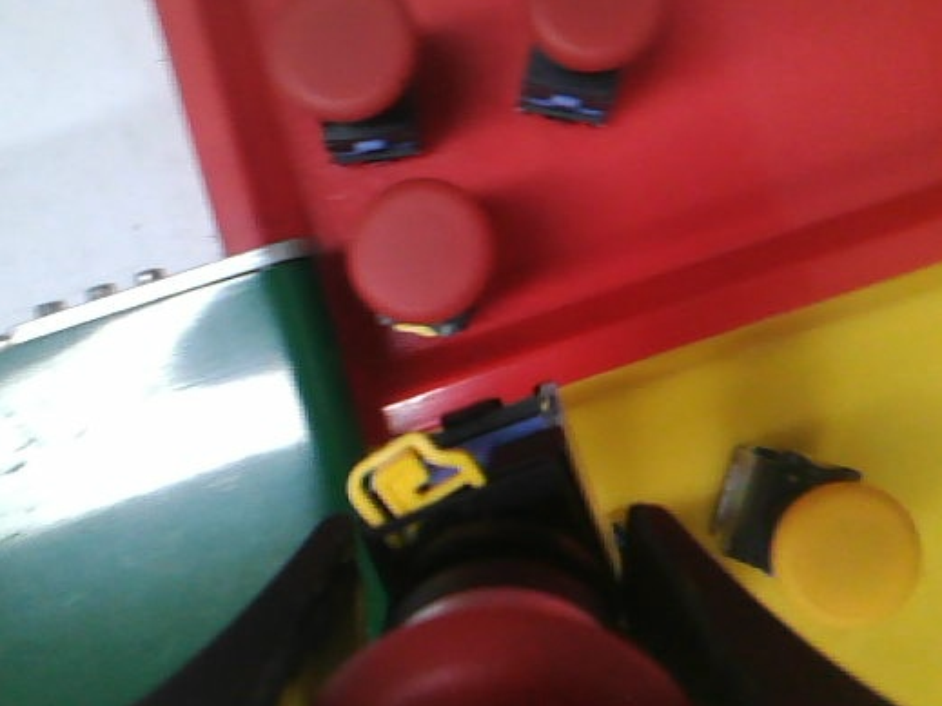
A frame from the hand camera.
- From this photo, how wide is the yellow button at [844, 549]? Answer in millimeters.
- 37 millimeters
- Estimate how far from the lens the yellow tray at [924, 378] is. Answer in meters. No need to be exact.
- 0.31 meters
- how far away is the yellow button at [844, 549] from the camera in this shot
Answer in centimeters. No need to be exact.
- 23 centimeters
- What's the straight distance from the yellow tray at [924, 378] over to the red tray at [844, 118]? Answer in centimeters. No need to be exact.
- 9 centimeters
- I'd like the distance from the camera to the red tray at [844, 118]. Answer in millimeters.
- 307 millimeters
